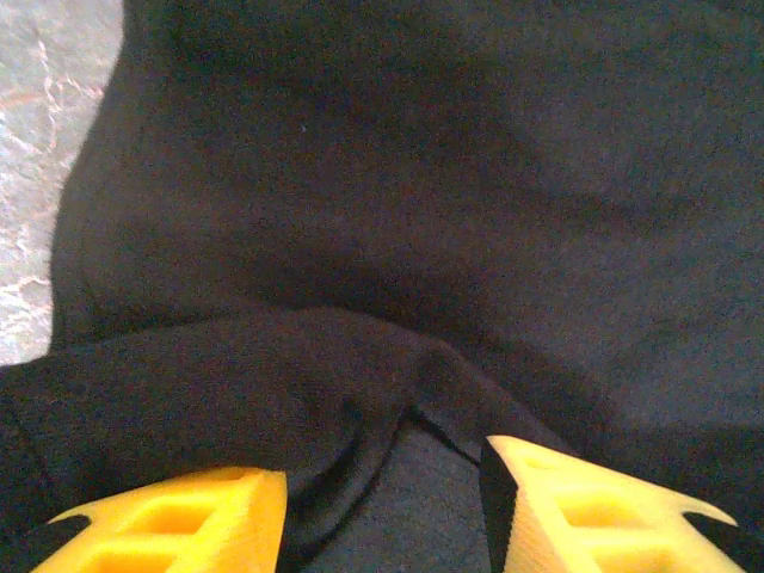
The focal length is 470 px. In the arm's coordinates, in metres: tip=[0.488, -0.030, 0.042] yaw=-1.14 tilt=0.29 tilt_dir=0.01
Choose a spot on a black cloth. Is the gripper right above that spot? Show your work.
Black cloth: pixel (367, 238)
Going straight down, the gripper lands at: (374, 425)
Offset right in the image: about 0.000 m
Offset up in the image: about 0.043 m
Image right, in the arm's axes = (cos(yaw), sin(yaw)) = (cos(-1.14), sin(-1.14)) = (0.418, -0.909)
Image up, in the arm's axes = (-sin(yaw), cos(yaw)) = (0.909, 0.418)
Move = offset right * image right + offset up * image up = 0.000 * (0.418, -0.909) + 0.043 * (0.909, 0.418) = (0.039, 0.018) m
Goal = tip + move = (0.488, -0.030) + (0.039, 0.018) = (0.527, -0.012) m
Length of the move = sqrt(0.039^2 + 0.018^2) = 0.043 m
Lined up (within 0.02 m)? 0.043 >= 0.02, so no
